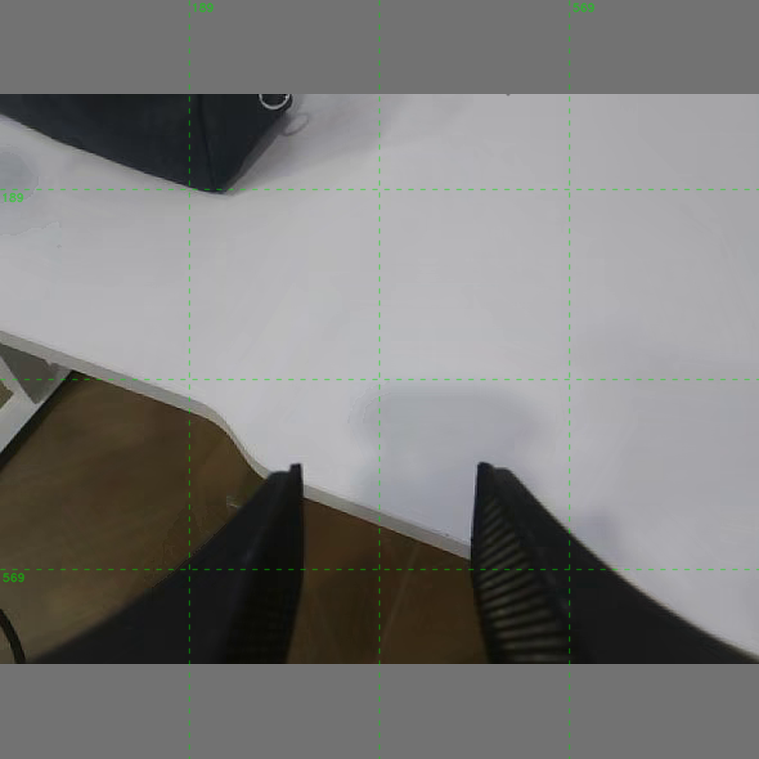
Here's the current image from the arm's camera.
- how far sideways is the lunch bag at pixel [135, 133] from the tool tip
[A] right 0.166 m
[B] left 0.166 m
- B
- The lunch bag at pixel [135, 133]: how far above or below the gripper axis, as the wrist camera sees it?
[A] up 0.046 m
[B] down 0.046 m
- A
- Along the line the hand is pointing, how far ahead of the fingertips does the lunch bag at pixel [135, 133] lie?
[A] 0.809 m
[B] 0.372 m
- B
